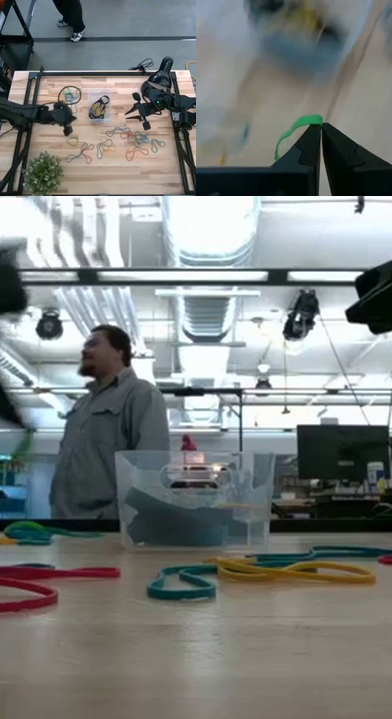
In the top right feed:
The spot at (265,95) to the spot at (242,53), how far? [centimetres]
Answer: about 7.4 cm
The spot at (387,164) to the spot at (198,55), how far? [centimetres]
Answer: about 26.5 cm
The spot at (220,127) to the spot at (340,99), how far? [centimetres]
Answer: about 14.7 cm
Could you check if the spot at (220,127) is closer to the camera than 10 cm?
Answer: no
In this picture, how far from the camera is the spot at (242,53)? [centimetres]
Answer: about 25.0 cm
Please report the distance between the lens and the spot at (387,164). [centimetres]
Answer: about 5.9 cm
